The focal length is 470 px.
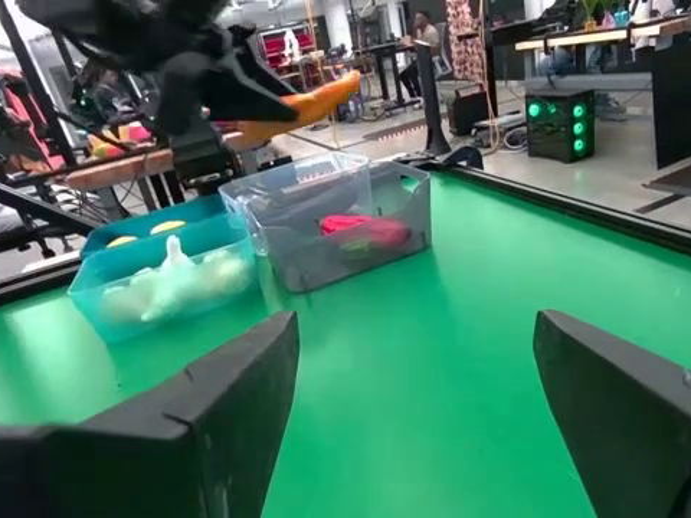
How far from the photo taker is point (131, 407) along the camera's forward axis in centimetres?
6.6

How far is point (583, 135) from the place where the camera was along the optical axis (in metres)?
2.922

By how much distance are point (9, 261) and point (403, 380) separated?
8.823 feet

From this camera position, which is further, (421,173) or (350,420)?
(421,173)

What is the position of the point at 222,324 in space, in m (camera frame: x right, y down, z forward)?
(-0.133, 0.071, 0.517)

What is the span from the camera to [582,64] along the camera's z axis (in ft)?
10.368

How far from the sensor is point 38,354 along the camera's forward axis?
550mm

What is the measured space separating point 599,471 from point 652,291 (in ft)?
1.271

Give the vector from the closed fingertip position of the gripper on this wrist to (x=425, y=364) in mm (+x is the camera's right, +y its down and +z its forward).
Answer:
(49, 68, 269)

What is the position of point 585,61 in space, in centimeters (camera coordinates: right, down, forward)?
(166.3, -137.3, 312.4)

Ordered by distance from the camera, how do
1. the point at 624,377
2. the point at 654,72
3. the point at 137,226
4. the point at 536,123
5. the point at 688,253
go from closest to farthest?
the point at 624,377, the point at 688,253, the point at 137,226, the point at 654,72, the point at 536,123

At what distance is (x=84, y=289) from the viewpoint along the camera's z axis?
1.642 ft

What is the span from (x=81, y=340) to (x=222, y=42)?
383 millimetres

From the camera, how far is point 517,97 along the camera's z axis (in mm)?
3919

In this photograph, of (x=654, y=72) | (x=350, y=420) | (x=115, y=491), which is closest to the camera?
(x=115, y=491)

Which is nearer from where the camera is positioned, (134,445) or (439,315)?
(134,445)

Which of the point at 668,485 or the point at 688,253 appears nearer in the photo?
the point at 668,485

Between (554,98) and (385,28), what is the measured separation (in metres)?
2.042

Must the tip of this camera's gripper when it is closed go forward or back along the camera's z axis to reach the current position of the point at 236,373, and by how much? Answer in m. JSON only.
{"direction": "back", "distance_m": 0.033}

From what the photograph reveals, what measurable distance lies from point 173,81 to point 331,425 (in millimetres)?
289

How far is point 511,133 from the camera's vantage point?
3.465 m

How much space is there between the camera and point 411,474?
0.287 metres

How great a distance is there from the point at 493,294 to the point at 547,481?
0.211 meters

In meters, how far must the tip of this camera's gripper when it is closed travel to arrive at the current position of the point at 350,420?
0.254

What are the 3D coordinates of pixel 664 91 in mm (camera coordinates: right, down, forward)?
(1712, -900, 2393)

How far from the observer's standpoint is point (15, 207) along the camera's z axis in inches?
27.32

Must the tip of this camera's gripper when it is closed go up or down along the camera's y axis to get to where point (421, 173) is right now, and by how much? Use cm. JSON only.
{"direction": "up", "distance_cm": 11.8}
